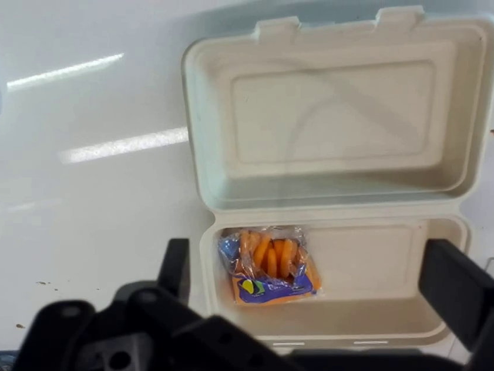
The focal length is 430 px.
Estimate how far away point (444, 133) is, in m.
0.359
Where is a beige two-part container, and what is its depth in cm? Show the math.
Pixel: (340, 109)
Endpoints: (197, 179), (477, 175)
Apparent span = sqrt((477 - 197)^2 + (179 - 175)^2) = 280 px
Actual span: about 22.3 cm
Depth = focal length * actual span / apparent span = 430 * 22.3 / 280 = 34.2 cm
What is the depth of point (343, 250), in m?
0.435
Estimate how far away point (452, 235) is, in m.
0.391
